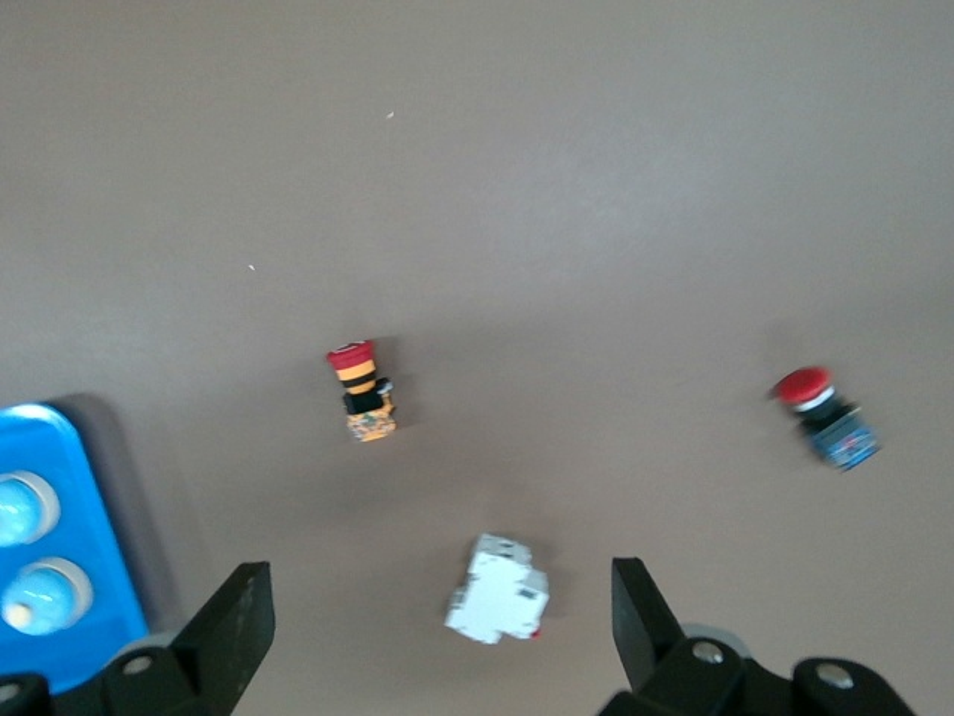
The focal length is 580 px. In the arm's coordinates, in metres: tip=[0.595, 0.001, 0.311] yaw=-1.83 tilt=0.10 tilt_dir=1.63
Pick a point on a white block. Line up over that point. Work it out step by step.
White block: at (500, 589)
Spot straight below the gripper: (498, 376)
Error right in the picture ≈ 0.002 m
Error up in the picture ≈ -0.171 m
Picture right, in the arm's axes = (cos(yaw), sin(yaw)) = (cos(-1.83), sin(-1.83)) = (-0.256, -0.967)
Picture up, in the arm's axes = (-sin(yaw), cos(yaw)) = (0.967, -0.256)
Move = error right × picture right + error up × picture up = 0.002 × (-0.256, -0.967) + (-0.171) × (0.967, -0.256) = (-0.166, 0.042) m
New position = tip + move = (0.595, 0.001) + (-0.166, 0.042) = (0.429, 0.043) m
Length of the move = √((-0.166)² + 0.042²) = 0.171 m
Already lined up (within 0.02 m)? 0.171 ≥ 0.02, so no
